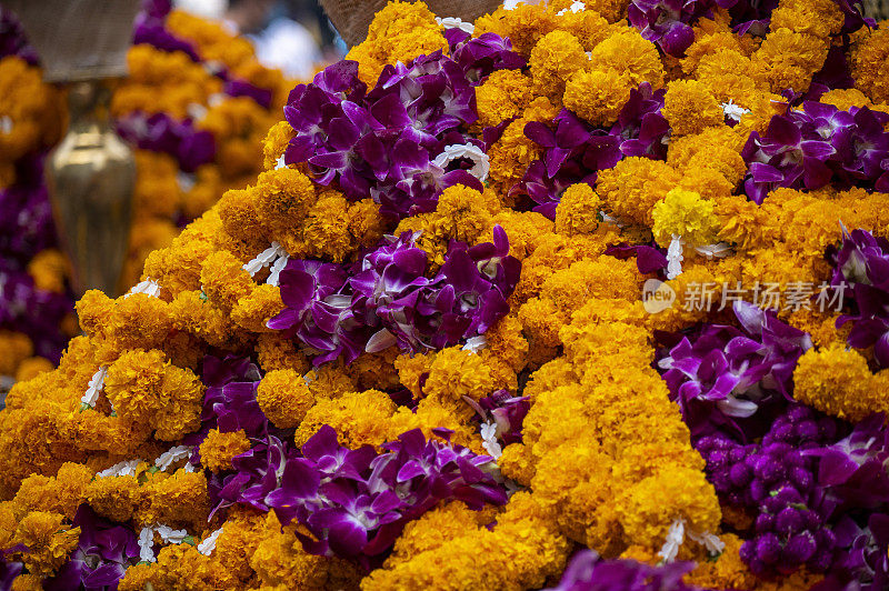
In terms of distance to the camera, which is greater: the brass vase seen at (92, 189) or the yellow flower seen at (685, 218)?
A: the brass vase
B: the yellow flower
A: the brass vase

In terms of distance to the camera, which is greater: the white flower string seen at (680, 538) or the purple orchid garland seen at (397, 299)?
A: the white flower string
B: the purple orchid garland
B: the purple orchid garland

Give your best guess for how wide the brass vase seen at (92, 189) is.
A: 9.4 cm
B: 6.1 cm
A: 9.4 cm

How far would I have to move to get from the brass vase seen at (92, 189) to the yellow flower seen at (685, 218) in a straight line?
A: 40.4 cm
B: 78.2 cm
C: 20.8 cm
B: 78.2 cm

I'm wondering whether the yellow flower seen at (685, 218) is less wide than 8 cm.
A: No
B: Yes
B: Yes

